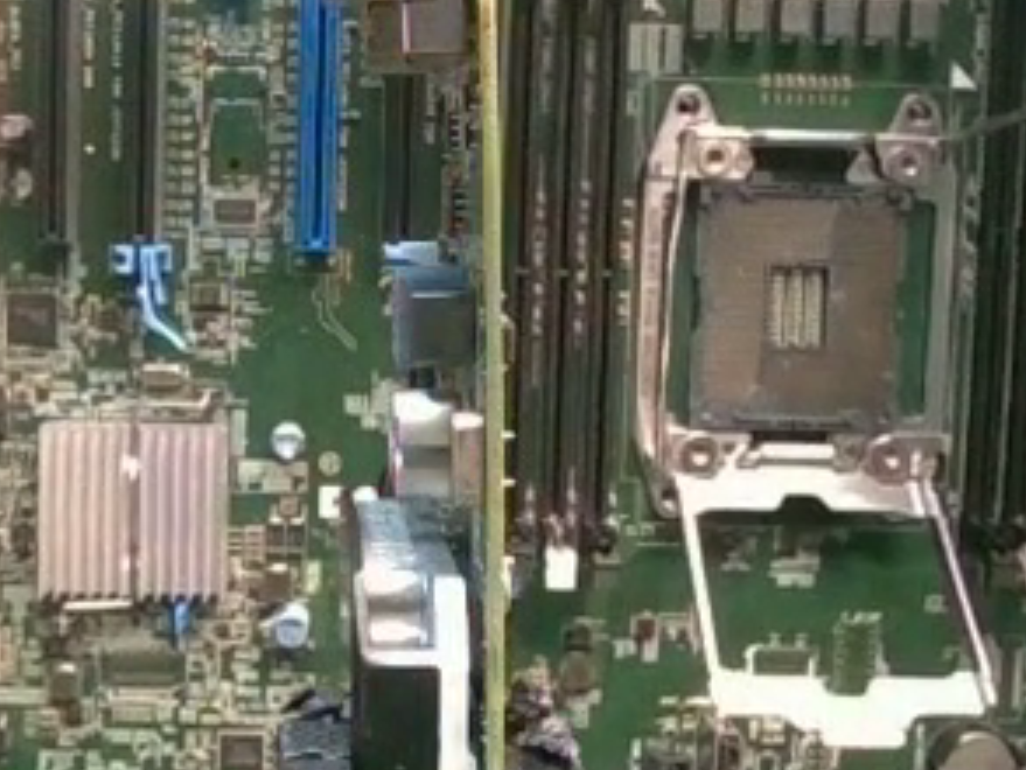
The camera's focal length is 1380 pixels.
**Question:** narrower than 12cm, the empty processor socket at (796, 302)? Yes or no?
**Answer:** Yes.

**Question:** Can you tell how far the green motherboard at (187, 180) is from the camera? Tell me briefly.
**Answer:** 32.7cm from the camera.

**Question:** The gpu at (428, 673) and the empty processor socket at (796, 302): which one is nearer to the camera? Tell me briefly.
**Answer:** I'd say the gpu.

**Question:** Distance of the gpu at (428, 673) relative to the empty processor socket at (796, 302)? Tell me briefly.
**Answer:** roughly 23.0cm

